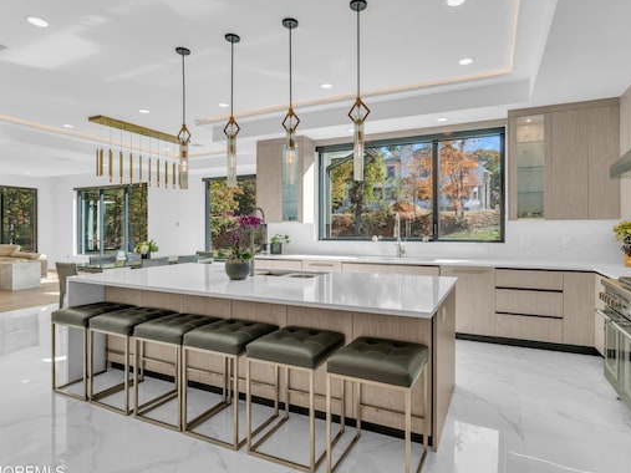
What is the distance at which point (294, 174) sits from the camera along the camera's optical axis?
274cm

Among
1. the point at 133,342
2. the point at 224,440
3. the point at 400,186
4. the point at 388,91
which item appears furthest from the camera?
the point at 400,186

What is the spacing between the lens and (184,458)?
83.7 inches

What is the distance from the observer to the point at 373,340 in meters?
2.13

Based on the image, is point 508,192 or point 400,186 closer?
point 508,192

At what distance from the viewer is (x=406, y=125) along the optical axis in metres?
4.50

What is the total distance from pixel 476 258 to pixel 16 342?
5342mm

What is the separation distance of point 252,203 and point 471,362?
544 centimetres

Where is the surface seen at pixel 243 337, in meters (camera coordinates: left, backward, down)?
(0.42, -2.26, 0.60)

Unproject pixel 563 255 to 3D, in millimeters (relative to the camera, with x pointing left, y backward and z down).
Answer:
(-2795, -4047, 217)

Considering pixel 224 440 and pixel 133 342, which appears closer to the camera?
pixel 224 440

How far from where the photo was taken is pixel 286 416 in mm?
2542

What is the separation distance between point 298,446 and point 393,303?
3.42ft

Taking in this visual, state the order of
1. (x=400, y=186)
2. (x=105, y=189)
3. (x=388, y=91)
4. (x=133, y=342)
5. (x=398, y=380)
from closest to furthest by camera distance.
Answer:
1. (x=398, y=380)
2. (x=133, y=342)
3. (x=388, y=91)
4. (x=400, y=186)
5. (x=105, y=189)

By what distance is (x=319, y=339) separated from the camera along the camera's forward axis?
2.13 metres

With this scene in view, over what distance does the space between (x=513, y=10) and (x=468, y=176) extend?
2.37m

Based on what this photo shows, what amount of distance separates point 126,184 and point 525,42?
9.53 metres

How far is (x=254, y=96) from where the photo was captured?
4.25 meters

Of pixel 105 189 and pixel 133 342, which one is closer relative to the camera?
pixel 133 342

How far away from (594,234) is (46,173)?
11.6 meters

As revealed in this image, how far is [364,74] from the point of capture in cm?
356

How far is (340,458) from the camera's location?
2041 millimetres

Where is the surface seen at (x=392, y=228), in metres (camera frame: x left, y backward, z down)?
(-1.08, -5.13, -0.11)
